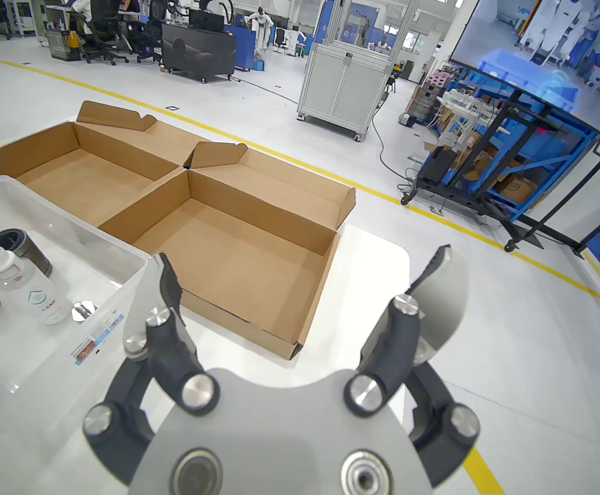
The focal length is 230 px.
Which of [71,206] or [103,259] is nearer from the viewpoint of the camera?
[103,259]

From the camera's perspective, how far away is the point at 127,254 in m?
0.269

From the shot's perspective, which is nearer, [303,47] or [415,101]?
[415,101]

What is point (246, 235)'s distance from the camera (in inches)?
17.42

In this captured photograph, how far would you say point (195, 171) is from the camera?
0.441 metres

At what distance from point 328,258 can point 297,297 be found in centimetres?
8.5

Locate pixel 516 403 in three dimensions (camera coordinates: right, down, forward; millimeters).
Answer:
(964, 731, 837)

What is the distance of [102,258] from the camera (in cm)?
30.7

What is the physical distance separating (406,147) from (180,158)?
2952 mm

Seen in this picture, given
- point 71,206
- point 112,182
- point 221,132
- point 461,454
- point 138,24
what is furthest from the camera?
point 138,24

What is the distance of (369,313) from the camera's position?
37.7 cm

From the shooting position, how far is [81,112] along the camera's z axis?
486 mm

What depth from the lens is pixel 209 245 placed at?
40.8 centimetres

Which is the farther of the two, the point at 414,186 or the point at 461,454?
the point at 414,186

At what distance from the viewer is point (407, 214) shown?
1712 millimetres

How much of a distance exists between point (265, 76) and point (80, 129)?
4590 mm

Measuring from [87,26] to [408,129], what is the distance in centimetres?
476.5

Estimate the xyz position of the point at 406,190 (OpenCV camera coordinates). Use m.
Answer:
(1.004, -0.392, 1.973)

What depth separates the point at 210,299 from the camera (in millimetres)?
338

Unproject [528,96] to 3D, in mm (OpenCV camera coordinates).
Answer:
(1610, -939, 1358)

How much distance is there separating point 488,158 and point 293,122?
2.034 metres

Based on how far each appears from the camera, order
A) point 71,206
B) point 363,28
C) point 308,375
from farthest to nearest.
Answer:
point 363,28 → point 71,206 → point 308,375

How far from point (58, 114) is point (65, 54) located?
84.25 inches
